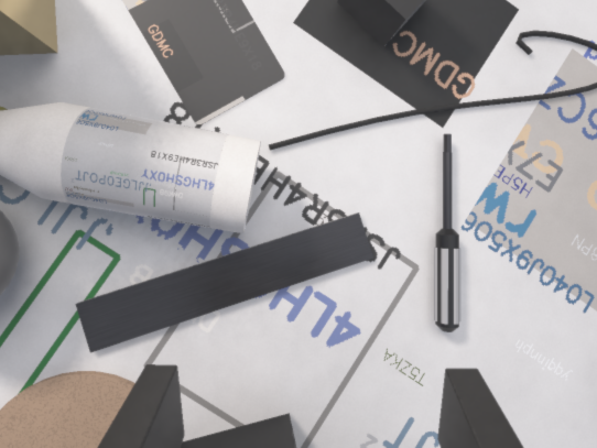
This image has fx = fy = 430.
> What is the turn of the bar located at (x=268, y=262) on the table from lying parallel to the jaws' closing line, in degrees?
About 18°.
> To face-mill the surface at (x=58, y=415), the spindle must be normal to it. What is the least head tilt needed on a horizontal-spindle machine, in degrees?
About 90°.
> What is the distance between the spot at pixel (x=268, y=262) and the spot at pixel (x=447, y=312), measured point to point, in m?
About 0.095m.
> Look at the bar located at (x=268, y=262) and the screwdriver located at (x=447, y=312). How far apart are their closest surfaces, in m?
About 0.032m.
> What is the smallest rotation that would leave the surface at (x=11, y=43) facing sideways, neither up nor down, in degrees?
About 0°.
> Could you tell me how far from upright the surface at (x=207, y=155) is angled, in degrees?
About 66°.
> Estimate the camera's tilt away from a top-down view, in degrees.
About 6°.
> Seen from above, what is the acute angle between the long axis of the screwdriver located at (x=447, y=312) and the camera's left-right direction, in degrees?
About 89°.
